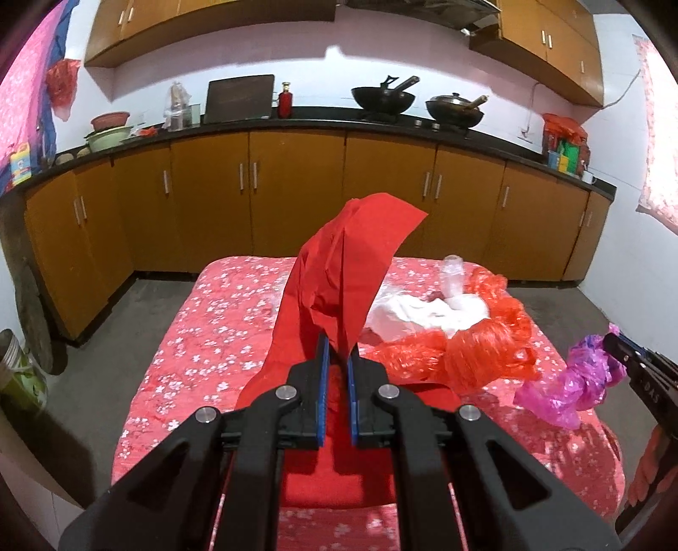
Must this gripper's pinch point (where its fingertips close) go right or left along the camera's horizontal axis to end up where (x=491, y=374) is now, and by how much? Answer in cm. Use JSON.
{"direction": "right", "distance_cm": 12.4}

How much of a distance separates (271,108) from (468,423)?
5.275ft

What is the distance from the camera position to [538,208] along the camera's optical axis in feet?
3.510

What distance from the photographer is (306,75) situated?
1183 millimetres

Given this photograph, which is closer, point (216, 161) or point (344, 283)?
point (344, 283)

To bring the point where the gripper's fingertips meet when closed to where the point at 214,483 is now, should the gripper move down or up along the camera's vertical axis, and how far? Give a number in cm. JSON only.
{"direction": "down", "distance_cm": 1.9}

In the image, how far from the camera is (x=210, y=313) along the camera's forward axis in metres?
0.323

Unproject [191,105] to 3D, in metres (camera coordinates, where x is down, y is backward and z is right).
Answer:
(-0.971, -1.078, -0.841)

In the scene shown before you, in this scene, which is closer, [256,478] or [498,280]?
[256,478]

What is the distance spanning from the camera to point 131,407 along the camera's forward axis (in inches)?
7.11

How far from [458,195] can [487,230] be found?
0.265 meters

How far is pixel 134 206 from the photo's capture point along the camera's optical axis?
0.971 m

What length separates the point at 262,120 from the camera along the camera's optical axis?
850mm

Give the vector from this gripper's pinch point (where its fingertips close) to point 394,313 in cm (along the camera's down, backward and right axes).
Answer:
(0.7, -14.6, 6.1)

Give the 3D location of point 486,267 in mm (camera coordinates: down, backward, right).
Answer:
(-44, -1253, 803)

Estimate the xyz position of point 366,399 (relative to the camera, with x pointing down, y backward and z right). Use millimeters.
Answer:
(40, -76, 9)

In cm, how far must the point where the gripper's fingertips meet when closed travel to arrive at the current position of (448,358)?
11.6

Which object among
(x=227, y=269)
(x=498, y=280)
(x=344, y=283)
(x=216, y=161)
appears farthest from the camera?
(x=216, y=161)

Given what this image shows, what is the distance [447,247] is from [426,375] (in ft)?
3.614

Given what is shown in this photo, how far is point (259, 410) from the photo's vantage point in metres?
0.065

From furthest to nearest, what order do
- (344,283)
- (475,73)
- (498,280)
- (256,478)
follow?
(475,73)
(498,280)
(344,283)
(256,478)

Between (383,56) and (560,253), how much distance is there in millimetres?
1641

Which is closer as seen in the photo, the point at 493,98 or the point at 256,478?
the point at 256,478

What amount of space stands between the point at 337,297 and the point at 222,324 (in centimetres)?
25.4

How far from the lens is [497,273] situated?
4.191 feet

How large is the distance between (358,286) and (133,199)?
138.1 centimetres

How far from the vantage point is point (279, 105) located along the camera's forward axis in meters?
1.223
